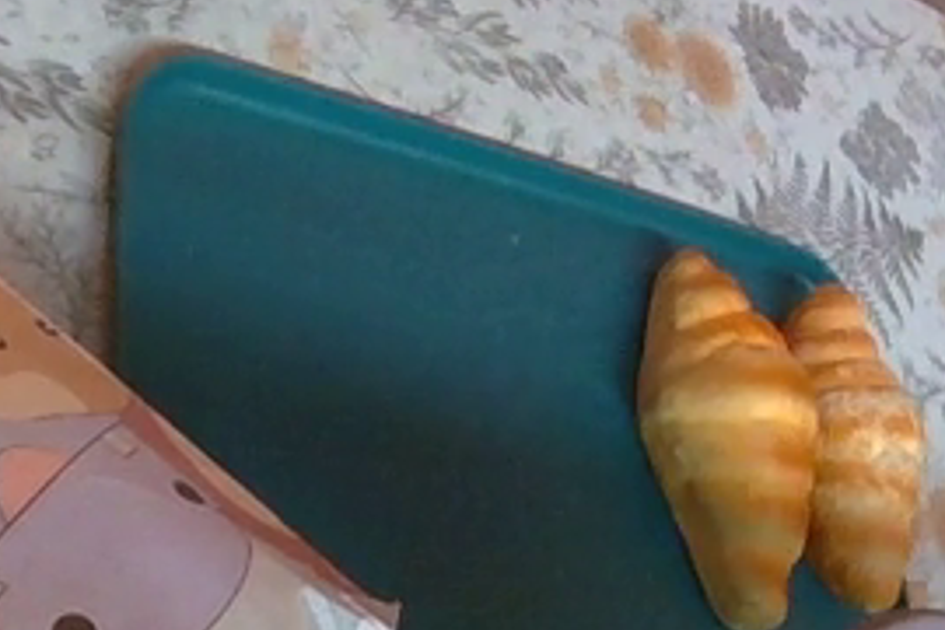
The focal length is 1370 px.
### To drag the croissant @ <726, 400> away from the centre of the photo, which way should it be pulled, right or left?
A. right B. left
A. right

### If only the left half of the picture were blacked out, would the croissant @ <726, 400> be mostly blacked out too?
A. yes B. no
B. no

